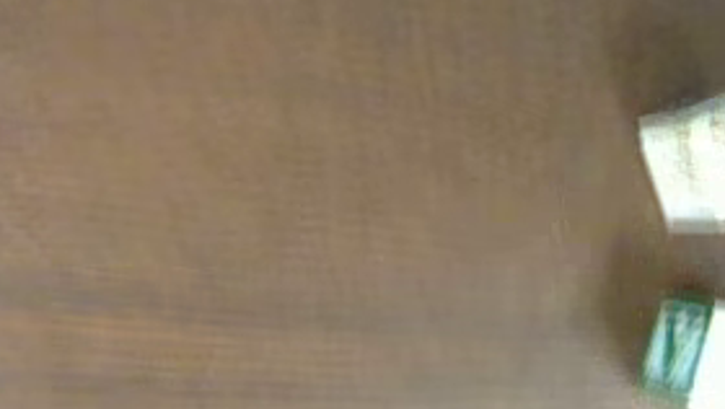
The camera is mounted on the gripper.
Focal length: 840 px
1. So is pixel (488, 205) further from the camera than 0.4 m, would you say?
no
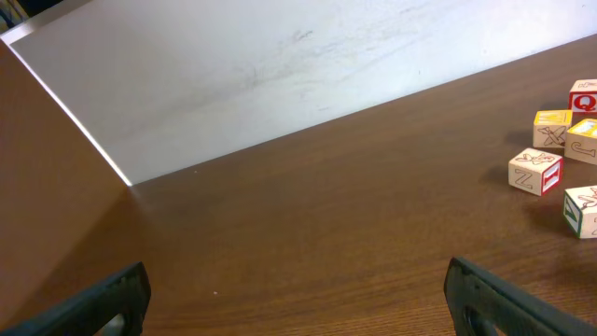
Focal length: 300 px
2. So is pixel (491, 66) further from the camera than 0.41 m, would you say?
yes
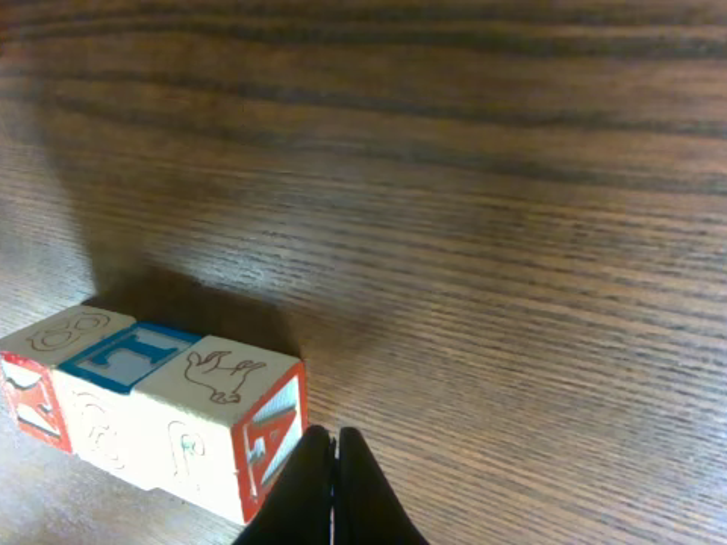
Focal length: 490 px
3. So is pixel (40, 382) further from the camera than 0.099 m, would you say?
yes
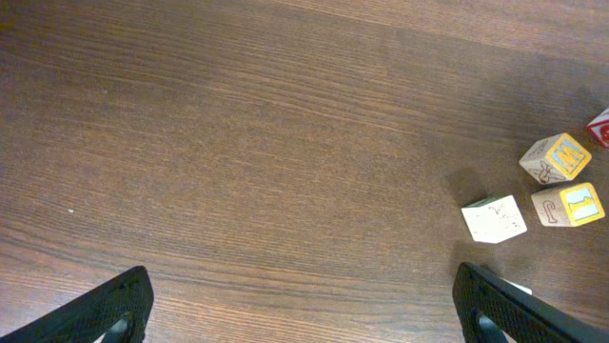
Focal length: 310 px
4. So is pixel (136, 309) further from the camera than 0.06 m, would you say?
yes
